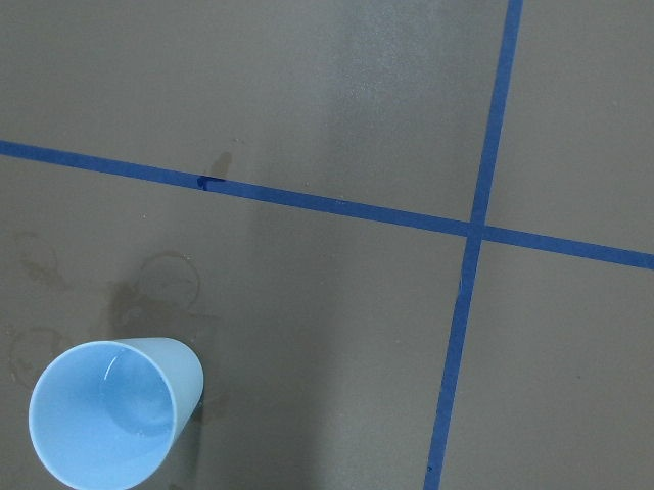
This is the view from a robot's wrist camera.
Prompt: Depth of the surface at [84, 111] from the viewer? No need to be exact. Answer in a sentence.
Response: In this image, the depth of the surface at [84, 111] is roughly 33 centimetres.

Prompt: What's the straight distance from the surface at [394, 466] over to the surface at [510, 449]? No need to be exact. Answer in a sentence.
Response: Measured point to point, the surface at [394, 466] and the surface at [510, 449] are 8 centimetres apart.

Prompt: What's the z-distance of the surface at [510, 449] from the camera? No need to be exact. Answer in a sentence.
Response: From where the picture was taken, the surface at [510, 449] is about 31 centimetres away.

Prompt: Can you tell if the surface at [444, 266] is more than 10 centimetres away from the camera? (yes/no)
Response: yes

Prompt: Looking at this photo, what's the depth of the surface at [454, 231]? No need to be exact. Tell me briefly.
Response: The depth of the surface at [454, 231] is 32 centimetres.

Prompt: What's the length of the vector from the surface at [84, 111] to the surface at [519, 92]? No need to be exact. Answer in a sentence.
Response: The distance from the surface at [84, 111] to the surface at [519, 92] is 30 centimetres.

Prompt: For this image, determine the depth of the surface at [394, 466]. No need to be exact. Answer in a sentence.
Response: Relative to the camera, the surface at [394, 466] sits at a depth of 31 centimetres.

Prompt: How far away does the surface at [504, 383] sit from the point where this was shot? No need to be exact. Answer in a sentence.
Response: From the look of it, the surface at [504, 383] is 31 centimetres from the camera.

